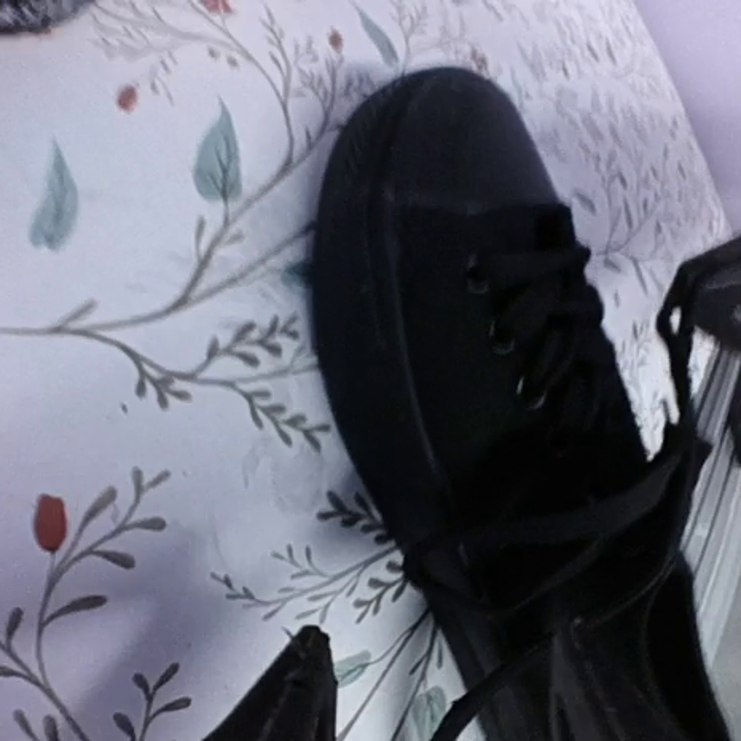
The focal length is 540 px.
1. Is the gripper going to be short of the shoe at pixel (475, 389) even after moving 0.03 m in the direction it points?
yes
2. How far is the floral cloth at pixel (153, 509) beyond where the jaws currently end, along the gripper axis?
0.018 m
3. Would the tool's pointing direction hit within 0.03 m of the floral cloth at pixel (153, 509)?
no
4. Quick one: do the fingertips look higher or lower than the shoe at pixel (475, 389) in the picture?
lower
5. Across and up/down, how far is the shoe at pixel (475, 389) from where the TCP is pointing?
0.008 m right, 0.027 m up
